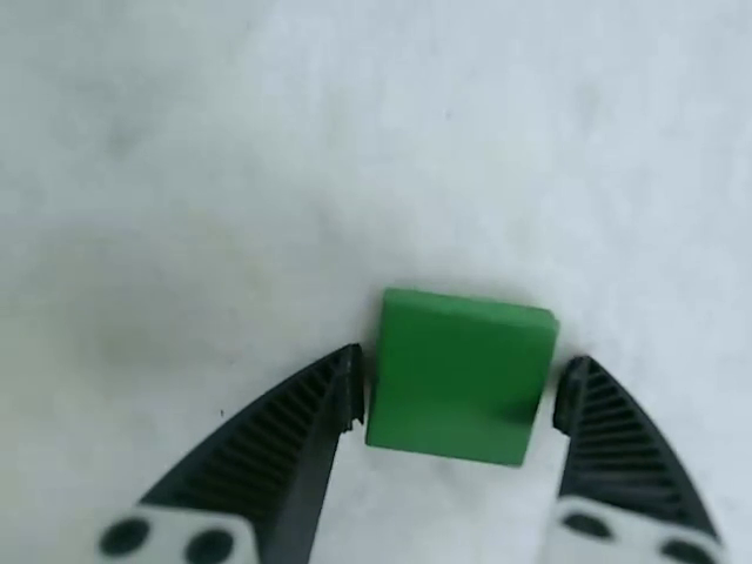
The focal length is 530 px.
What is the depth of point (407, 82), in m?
0.10
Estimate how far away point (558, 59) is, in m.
0.10
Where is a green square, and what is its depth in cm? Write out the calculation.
Pixel: (461, 376)
Endpoints: (374, 364), (543, 389)
Apparent size = sqrt((543 - 374)^2 + (389 - 364)^2) = 171 px
Physical size ≈ 3.6 cm
Depth = focal length * physical size / apparent size = 530 * 3.6 / 171 = 11.2 cm
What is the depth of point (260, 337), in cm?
12.2
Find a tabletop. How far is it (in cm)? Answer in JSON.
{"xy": [235, 141], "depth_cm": 10.7}
